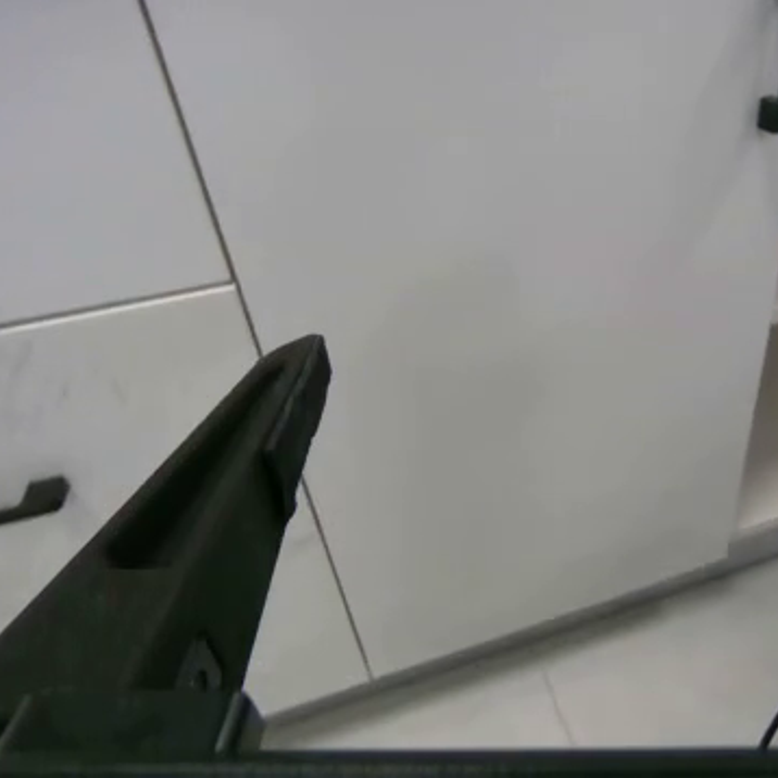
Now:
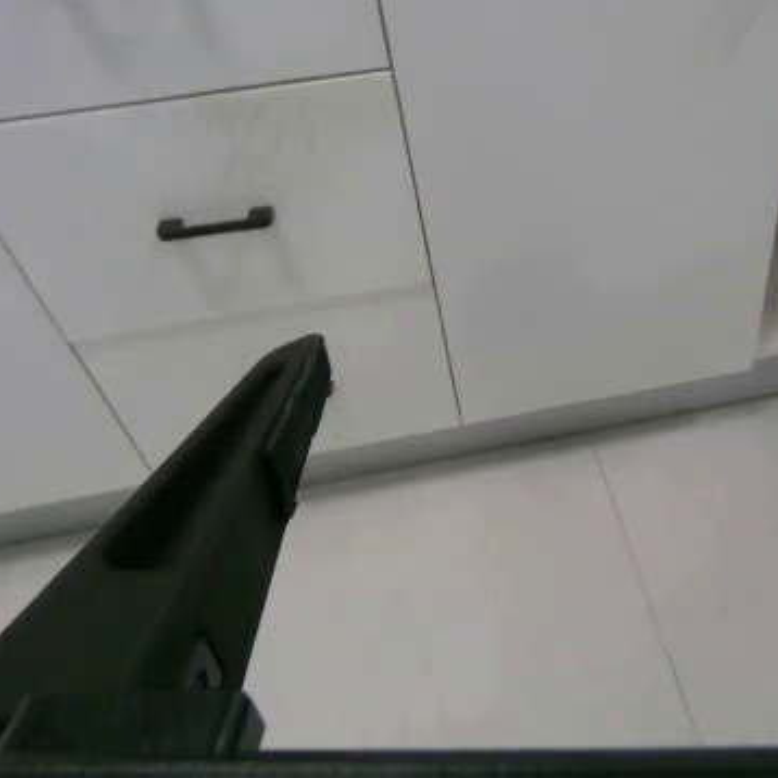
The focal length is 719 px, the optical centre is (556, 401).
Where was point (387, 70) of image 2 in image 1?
[229, 284]
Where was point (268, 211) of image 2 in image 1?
[57, 486]
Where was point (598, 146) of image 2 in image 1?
[537, 351]
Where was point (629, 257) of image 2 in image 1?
[579, 470]
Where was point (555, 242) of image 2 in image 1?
[483, 466]
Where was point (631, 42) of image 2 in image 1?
[577, 225]
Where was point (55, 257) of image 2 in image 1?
out of view
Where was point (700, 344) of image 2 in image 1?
[668, 547]
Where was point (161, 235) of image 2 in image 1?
out of view
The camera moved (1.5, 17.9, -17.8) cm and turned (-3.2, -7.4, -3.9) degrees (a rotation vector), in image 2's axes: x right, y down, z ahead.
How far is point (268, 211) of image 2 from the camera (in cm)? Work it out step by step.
Match in image 1: (57, 486)
Lens distortion: small
Without the rotation = (57, 486) rotated by (3.2, 7.4, 3.9) degrees = (183, 412)
Disparity in y = 412 − 211 = 201 px
Pixels from centre = 412 − 401 = 11 px
Depth = (focal length × move down − pixels from centre × move ahead) / disparity = (719 × 17.9 − 11 × (-17.8)) / 201 = (12870.1 − (-195.8)) / 201 = 13065.9 / 201 = 65.0 cm
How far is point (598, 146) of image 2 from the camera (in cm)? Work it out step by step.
Match in image 1: (537, 351)
Lens distortion: small
Without the rotation = (537, 351) rotated by (3.2, 7.4, 3.9) degrees = (635, 312)
Disparity in y = 312 − 146 = 166 px
Pixels from centre = 312 − 401 = -89 px
Depth = (focal length × move down − pixels from centre × move ahead) / disparity = (719 × 17.9 − (-89) × (-17.8)) / 166 = (12870.1 − 1584.2) / 166 = 11285.9 / 166 = 68.0 cm
